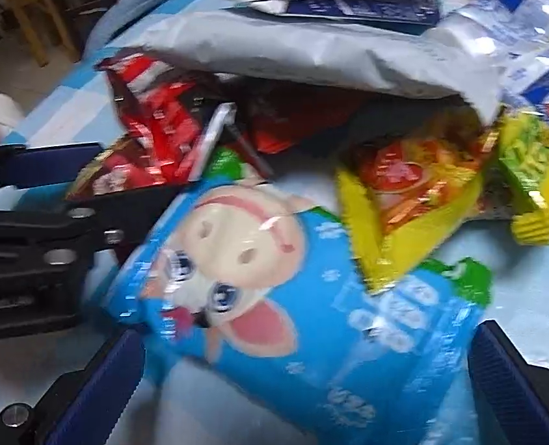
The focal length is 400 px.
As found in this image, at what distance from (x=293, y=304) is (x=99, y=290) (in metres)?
0.097

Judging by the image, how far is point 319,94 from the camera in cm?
15.6

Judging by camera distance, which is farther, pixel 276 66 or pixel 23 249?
pixel 276 66

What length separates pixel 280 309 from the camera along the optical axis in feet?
0.345

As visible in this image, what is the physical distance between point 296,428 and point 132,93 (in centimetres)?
15.1

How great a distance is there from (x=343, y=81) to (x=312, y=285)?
5.8cm

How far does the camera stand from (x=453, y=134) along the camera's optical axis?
0.362ft

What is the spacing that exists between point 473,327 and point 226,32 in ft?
0.402

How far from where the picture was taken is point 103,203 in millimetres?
121

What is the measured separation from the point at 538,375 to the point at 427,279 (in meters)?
0.040

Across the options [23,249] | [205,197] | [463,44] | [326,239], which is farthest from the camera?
[463,44]

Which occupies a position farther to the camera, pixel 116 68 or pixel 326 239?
pixel 116 68

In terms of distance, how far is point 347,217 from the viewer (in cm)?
12.0

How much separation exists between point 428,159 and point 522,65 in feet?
0.312

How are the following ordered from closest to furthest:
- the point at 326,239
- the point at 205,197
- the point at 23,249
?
the point at 23,249
the point at 326,239
the point at 205,197

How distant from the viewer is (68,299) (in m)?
0.098

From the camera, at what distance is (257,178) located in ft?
0.521

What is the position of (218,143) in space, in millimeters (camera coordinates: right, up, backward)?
(-21, 30, -149)

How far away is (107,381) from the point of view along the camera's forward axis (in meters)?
0.089

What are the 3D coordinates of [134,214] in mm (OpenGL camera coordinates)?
(-47, 3, -130)

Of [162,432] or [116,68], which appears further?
[116,68]

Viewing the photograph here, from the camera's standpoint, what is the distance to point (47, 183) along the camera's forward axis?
0.177 metres

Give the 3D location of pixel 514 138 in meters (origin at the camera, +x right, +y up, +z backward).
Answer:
(0.070, 0.025, -0.101)
